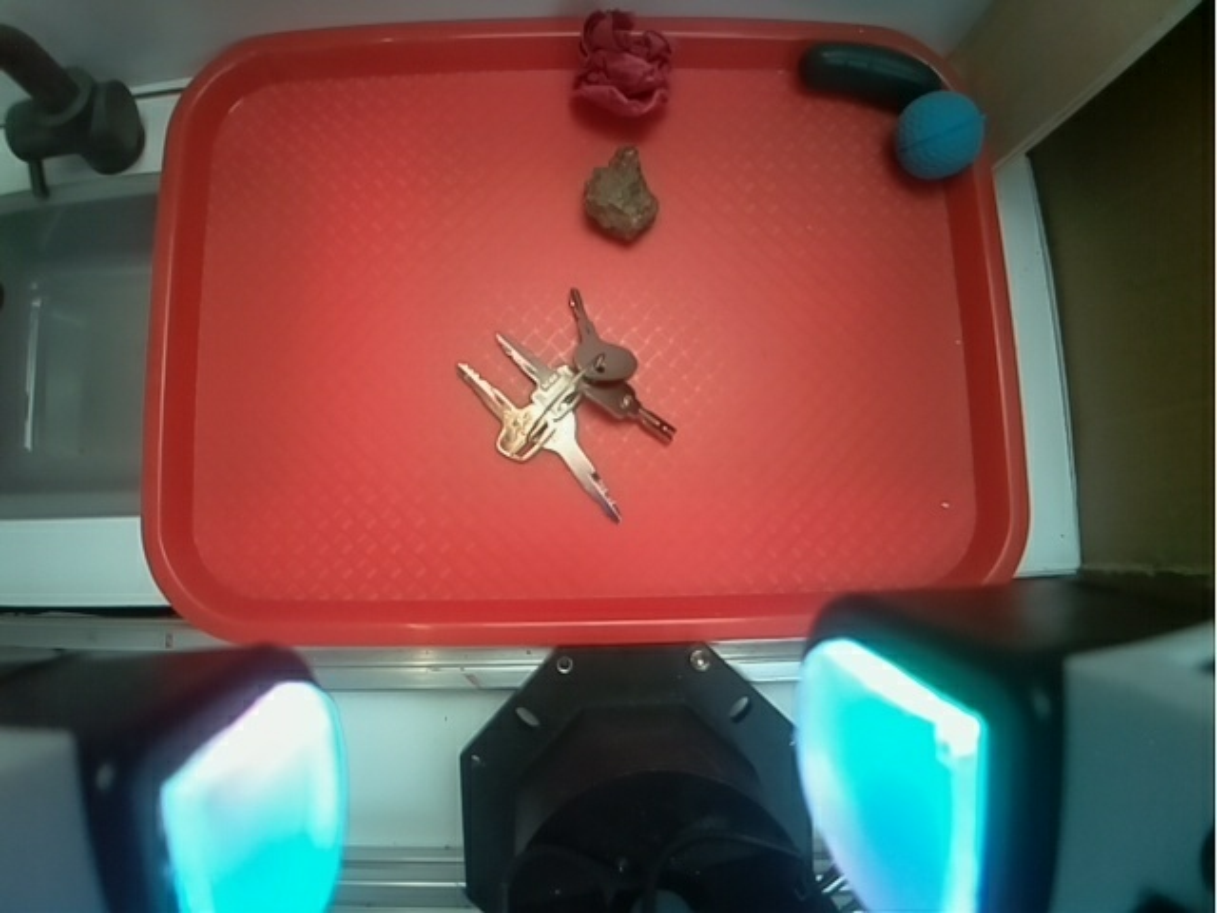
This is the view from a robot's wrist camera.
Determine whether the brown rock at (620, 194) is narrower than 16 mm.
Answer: No.
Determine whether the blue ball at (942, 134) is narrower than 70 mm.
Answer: Yes.
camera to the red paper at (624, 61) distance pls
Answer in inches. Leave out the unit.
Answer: 11.1
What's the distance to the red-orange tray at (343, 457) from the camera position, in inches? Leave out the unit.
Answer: 11.7
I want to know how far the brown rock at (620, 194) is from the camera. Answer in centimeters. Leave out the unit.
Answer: 28.3
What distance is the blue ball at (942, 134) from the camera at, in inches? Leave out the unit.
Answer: 11.0
